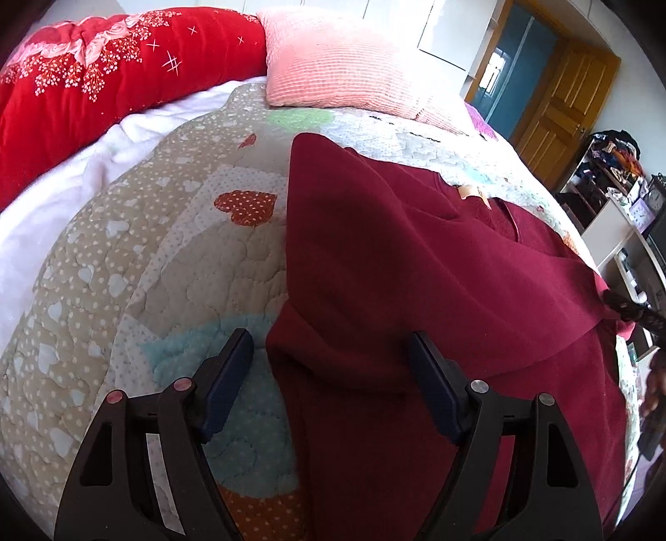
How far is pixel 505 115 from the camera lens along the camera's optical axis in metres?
2.051

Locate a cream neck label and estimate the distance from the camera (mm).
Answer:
(468, 192), 245 mm

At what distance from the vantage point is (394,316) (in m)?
0.118

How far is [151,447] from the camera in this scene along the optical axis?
0.069m

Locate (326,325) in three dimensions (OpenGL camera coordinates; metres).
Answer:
(-0.001, -0.024, -0.113)

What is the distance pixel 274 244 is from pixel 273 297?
37 millimetres

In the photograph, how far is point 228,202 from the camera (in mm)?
168

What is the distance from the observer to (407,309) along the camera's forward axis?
4.72 inches

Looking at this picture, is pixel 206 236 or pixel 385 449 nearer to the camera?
pixel 385 449

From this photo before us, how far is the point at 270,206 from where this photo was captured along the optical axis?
6.86 inches

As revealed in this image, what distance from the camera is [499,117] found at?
6.897 feet

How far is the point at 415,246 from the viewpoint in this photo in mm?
133

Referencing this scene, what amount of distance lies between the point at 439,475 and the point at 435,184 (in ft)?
0.796

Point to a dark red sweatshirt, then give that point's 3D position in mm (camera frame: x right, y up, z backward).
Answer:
[416, 271], at (45, 1, -128)

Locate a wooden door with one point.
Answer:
[561, 108]

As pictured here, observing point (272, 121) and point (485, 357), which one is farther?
point (272, 121)

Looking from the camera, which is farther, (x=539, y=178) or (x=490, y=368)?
(x=539, y=178)

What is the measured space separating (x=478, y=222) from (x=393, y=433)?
0.176 metres

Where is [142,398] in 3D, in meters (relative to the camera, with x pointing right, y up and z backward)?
(-0.065, -0.043, -0.063)

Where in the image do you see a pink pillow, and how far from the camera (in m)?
[333, 62], 0.267 m

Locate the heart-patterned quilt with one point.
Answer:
(124,258)

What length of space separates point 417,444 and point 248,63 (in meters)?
0.593

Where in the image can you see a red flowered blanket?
(104,70)
